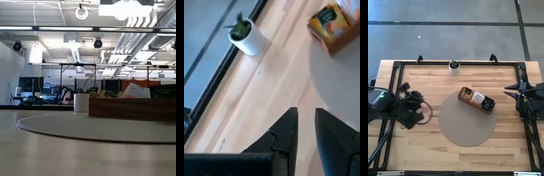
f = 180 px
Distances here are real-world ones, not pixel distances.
The estimated distance from pixel 334,153 to pixel 255,146 is 3.2 centimetres.
The estimated distance from pixel 257,43 to pixel 342,29 is 22.6 centimetres.
The estimated distance from pixel 234,131 to pixel 238,35 is 24.9 centimetres.
